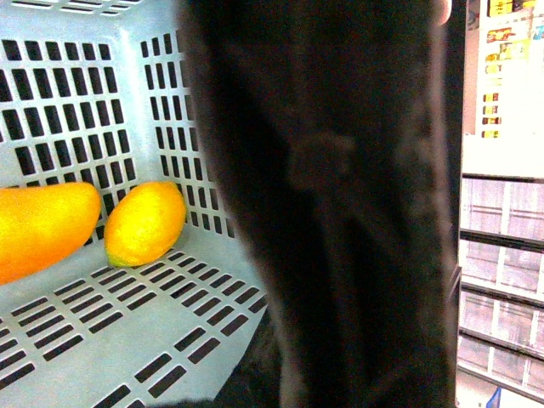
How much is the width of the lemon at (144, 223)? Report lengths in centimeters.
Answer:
About 7.1 centimeters.
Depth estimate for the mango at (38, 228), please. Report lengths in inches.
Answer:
About 9.0 inches.
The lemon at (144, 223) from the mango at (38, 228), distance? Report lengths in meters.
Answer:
About 0.076 meters.
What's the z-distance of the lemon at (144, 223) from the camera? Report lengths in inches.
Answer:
About 11.2 inches.
